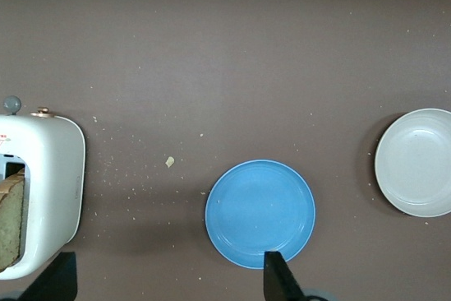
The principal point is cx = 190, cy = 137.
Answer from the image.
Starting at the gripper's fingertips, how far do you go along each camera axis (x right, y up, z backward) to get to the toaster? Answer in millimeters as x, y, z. (-187, 55, -259)
